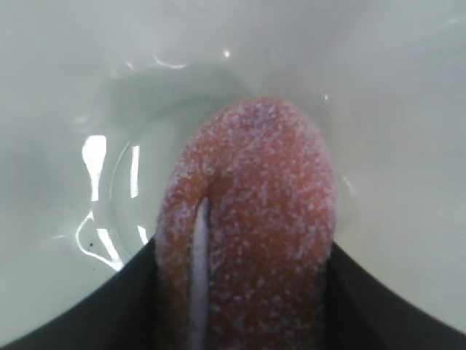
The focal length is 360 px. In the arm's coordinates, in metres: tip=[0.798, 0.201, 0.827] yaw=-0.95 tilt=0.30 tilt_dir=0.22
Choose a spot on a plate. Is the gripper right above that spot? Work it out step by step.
Plate: pixel (88, 87)
Going straight down, the gripper lands at: (240, 257)
Gap right in the image: about -0.054 m
Gap up in the image: about 0.057 m
Image right, in the arm's axes = (cos(yaw), sin(yaw)) = (cos(-0.95), sin(-0.95)) = (0.582, -0.813)
Image up, in the arm's axes = (-sin(yaw), cos(yaw)) = (0.813, 0.582)
Move = gap right * image right + gap up * image up = -0.054 * (0.582, -0.813) + 0.057 * (0.813, 0.582) = (0.015, 0.077) m
Target = tip + move = (0.798, 0.201) + (0.015, 0.077) = (0.813, 0.278) m
Distance to move = sqrt(0.015^2 + 0.077^2) = 0.078 m
Lined up (within 0.02 m)? 0.078 >= 0.02, so no
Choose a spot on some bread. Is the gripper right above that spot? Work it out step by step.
Bread: pixel (255, 211)
Going straight down, the gripper lands at: (240, 257)
Gap right in the image: about 0.000 m
Gap up in the image: about 0.021 m
Image right, in the arm's axes = (cos(yaw), sin(yaw)) = (cos(-0.95), sin(-0.95)) = (0.582, -0.813)
Image up, in the arm's axes = (-sin(yaw), cos(yaw)) = (0.813, 0.582)
Move = gap right * image right + gap up * image up = 0.000 * (0.582, -0.813) + 0.021 * (0.813, 0.582) = (0.017, 0.012) m
Target = tip + move = (0.798, 0.201) + (0.017, 0.012) = (0.815, 0.213) m
Distance to move = sqrt(0.017^2 + 0.012^2) = 0.021 m
Lined up (within 0.02 m)? 0.021 >= 0.02, so no
